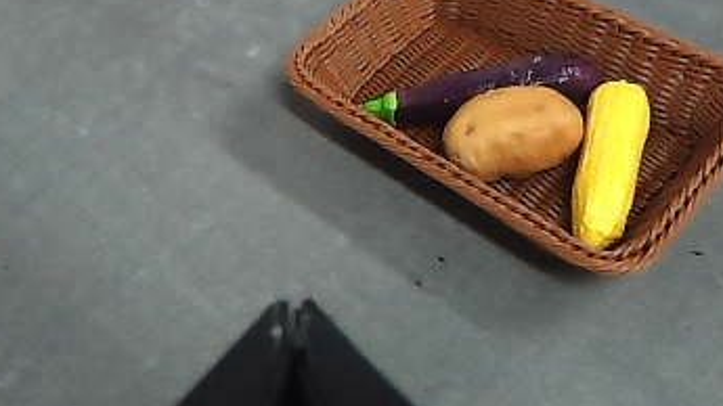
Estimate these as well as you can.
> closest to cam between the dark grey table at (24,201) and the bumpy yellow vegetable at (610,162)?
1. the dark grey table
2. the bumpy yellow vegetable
2. the bumpy yellow vegetable
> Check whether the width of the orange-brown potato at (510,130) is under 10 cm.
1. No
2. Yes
2. Yes
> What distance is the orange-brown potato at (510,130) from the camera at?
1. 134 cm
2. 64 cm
2. 64 cm
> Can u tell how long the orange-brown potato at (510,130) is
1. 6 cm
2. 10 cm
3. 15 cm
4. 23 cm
2. 10 cm
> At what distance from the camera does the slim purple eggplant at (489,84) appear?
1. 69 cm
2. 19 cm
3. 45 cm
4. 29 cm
1. 69 cm
